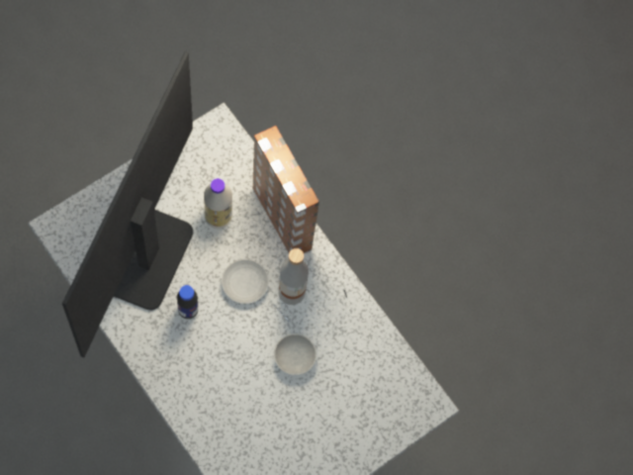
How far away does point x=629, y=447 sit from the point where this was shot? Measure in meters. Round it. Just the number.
3.8

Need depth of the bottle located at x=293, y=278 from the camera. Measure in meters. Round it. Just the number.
3.0

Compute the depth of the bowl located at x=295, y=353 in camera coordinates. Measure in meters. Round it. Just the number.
3.1

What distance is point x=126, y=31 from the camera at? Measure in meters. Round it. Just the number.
4.1

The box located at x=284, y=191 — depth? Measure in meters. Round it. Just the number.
2.9

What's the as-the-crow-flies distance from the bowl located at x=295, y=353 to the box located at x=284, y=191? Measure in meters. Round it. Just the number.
0.4

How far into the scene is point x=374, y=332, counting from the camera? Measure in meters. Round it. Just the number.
3.1

